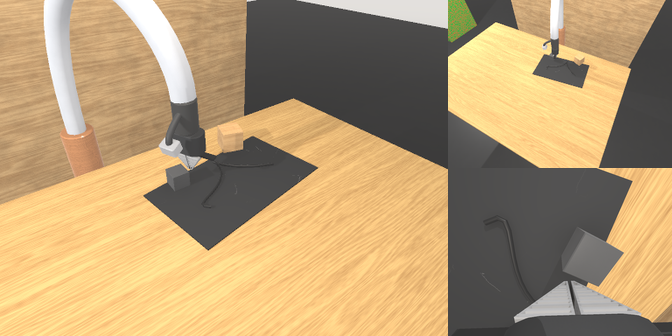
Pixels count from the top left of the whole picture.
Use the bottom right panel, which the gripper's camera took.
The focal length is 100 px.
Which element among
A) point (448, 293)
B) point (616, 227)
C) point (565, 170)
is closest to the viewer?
point (565, 170)

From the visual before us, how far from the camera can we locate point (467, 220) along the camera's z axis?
4.52 inches

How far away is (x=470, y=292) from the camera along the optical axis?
0.148 metres

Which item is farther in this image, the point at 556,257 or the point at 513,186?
the point at 556,257

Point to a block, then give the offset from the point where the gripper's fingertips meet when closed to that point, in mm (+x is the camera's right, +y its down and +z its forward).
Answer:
(589, 257), offset (16, -27, -13)

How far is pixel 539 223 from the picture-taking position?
0.117 meters

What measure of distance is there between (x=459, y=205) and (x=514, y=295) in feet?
0.410

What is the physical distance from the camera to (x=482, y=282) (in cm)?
14.2

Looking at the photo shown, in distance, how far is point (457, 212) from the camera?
0.366 ft

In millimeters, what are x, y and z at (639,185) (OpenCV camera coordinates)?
(82, -68, 109)

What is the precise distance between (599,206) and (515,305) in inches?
6.88

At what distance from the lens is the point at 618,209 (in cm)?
11.3

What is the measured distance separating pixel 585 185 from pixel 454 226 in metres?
0.148

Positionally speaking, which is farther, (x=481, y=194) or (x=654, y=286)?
(x=654, y=286)

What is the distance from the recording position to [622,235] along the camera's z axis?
12.6cm

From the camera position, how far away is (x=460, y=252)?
0.416ft

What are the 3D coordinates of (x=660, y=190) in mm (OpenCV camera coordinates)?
(106, -65, 110)

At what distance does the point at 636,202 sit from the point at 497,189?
147 millimetres
